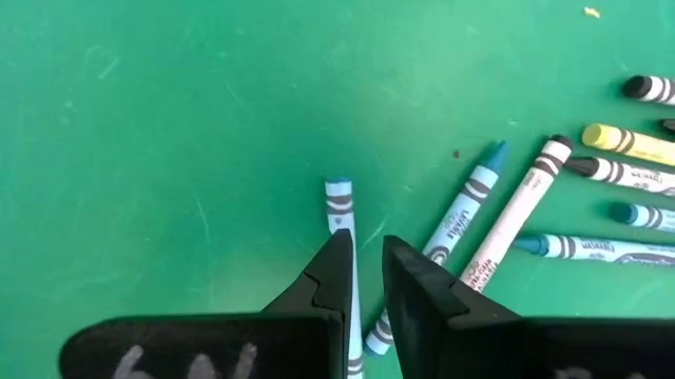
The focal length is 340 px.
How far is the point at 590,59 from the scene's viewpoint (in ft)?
0.41

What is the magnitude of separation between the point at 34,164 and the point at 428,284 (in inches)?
4.62

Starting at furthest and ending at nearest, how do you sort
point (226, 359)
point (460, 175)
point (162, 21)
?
point (460, 175) → point (162, 21) → point (226, 359)

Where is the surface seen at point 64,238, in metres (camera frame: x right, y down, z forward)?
(-0.087, 0.015, 0.106)

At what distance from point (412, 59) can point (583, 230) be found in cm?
9.5

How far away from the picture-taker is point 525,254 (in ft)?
0.43

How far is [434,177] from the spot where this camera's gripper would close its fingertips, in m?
0.03

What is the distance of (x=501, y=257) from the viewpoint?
12.4 cm

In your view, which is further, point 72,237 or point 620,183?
point 620,183

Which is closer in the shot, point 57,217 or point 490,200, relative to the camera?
point 57,217

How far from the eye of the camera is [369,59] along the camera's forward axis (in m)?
0.11

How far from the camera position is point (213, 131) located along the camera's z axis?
108mm

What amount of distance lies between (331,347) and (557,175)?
118mm

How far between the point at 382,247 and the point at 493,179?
0.05m

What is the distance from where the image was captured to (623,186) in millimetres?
133

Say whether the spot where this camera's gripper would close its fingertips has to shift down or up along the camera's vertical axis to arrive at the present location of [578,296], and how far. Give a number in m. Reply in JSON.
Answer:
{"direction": "down", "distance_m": 0.024}

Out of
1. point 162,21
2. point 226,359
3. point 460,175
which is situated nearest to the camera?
point 226,359

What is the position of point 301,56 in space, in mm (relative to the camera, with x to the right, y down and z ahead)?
(-13, -43, 109)

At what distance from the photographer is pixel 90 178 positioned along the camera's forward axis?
104 millimetres

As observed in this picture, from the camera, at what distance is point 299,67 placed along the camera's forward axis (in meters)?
0.11

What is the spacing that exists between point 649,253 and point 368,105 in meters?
0.12

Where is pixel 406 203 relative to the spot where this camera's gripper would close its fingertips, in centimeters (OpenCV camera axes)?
(1.2, -1.4, 1.1)

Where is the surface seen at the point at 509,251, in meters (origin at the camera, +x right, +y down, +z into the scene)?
(0.064, 0.023, 0.131)

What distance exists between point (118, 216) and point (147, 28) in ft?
0.19

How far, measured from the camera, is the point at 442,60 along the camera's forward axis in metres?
0.12

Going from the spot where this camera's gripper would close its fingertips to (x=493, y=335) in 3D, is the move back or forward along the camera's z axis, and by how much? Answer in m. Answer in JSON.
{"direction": "back", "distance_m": 0.064}
